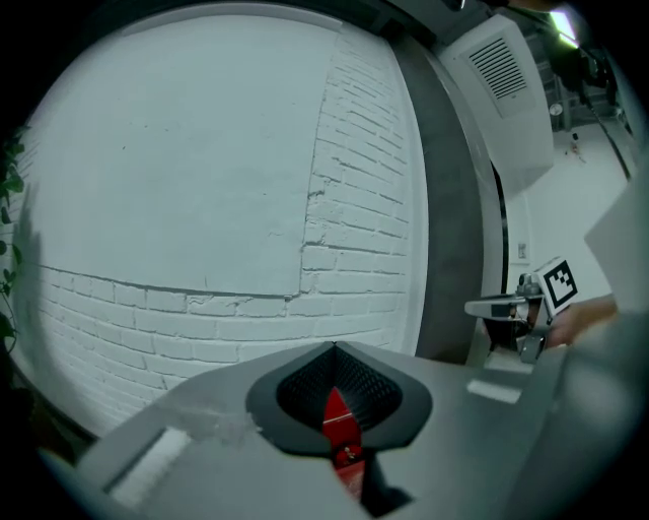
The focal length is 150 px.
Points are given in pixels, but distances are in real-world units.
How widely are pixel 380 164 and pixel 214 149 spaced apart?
1.634 feet

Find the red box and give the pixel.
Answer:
(337,421)

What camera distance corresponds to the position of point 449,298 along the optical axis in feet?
1.36

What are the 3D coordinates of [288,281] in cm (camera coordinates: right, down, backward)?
(-9.1, 4.7, -35.5)

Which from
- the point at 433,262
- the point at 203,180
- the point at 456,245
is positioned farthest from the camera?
the point at 433,262

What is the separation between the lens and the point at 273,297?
1.140 ft

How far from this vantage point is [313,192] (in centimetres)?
37.5

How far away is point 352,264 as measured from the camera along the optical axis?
42.4 cm

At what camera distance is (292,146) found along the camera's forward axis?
34.5cm

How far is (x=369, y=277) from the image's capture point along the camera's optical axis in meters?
0.45

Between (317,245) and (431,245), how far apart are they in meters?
0.41

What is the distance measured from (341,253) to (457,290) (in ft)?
1.28

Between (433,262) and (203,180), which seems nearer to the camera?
(203,180)

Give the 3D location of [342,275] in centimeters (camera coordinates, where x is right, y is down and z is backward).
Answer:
(4.2, 3.7, -41.3)

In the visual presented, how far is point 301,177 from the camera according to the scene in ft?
1.18

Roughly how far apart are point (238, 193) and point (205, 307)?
272mm

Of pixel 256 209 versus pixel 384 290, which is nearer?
pixel 256 209

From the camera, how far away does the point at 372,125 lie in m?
0.44
